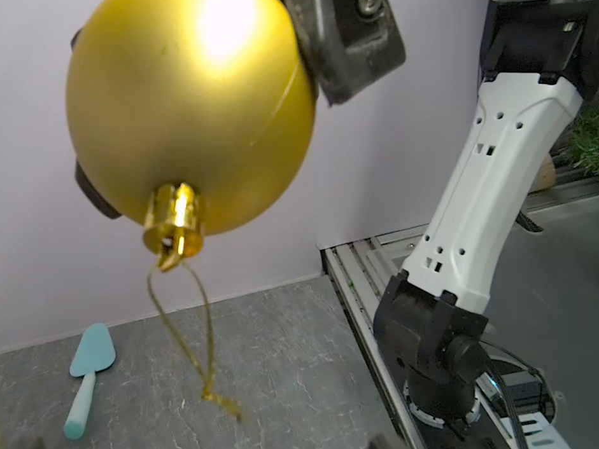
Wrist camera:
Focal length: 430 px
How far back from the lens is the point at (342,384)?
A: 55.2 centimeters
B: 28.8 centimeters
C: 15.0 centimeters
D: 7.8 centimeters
A
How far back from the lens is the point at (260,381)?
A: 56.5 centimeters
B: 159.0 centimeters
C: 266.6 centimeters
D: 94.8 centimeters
A
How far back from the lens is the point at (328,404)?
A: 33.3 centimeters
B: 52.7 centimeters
B
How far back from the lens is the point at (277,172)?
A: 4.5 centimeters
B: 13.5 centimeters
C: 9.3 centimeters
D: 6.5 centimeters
C
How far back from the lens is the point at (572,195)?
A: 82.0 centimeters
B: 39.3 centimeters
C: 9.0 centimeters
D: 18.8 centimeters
A
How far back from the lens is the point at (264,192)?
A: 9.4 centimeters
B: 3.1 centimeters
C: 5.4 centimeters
A
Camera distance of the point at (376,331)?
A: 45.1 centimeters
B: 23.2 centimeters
A
